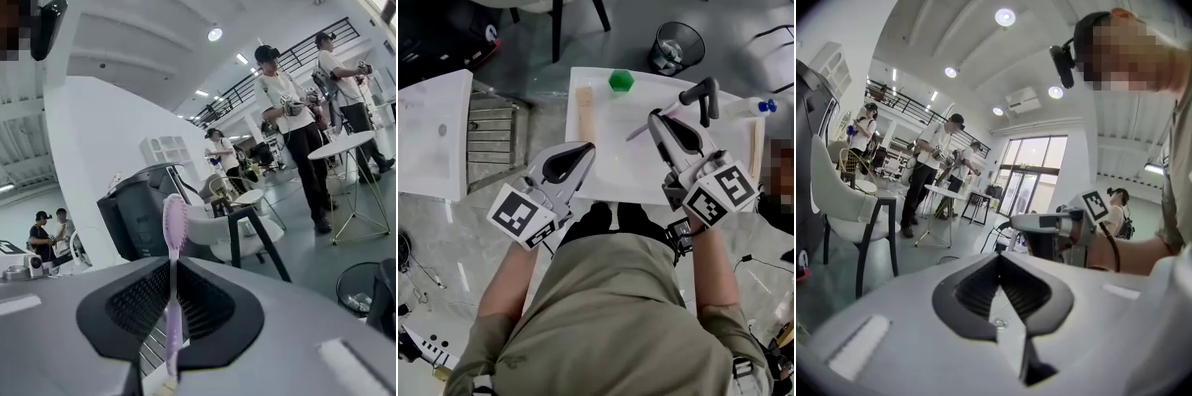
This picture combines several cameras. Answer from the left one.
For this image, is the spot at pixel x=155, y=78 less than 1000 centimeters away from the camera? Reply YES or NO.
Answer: YES
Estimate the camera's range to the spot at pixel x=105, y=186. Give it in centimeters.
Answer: 188 centimeters
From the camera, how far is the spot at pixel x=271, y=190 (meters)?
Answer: 2.92 meters
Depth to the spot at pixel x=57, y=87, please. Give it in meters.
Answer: 0.86 meters
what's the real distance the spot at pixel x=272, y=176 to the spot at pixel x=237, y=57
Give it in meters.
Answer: 5.02 meters
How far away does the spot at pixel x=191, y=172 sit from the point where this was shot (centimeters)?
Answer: 311 centimeters
